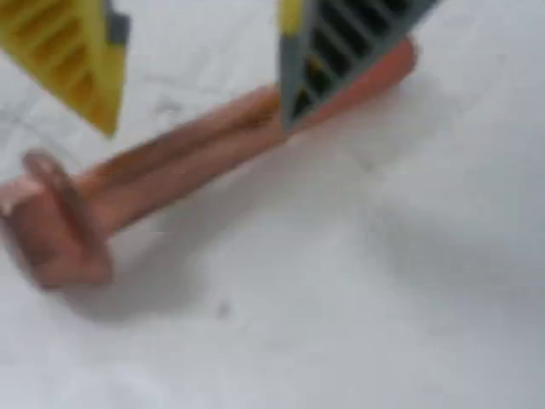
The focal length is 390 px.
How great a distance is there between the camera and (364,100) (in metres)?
0.126

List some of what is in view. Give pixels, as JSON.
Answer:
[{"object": "copper bolt", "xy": [171, 183]}]

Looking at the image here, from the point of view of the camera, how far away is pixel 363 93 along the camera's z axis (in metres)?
0.123

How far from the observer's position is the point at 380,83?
0.121 meters
